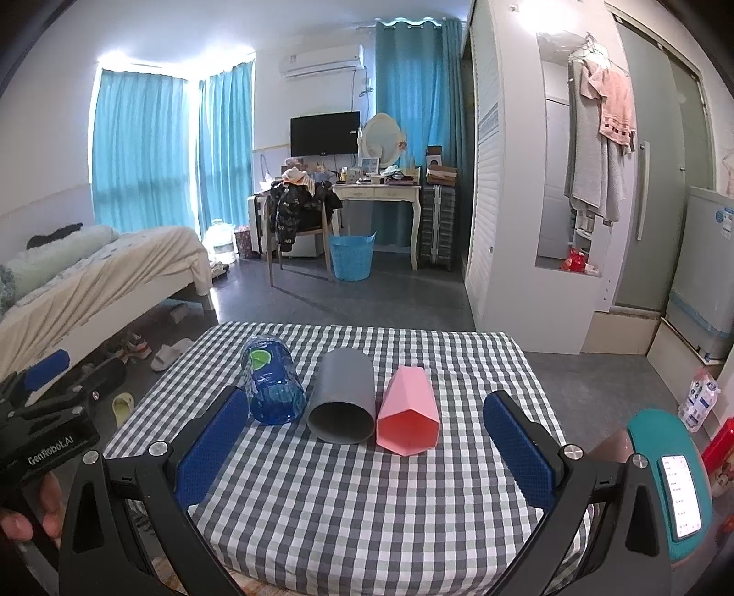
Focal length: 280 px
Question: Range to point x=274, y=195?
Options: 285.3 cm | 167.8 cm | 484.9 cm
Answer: 167.8 cm

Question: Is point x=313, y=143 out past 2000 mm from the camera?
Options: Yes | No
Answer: Yes

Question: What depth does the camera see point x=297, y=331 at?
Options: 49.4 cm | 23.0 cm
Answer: 49.4 cm

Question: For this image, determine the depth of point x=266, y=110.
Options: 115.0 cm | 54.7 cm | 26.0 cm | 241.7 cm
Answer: 241.7 cm

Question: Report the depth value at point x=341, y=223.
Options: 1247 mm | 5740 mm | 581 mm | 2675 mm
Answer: 2675 mm

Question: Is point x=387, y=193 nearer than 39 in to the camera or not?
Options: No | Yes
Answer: No

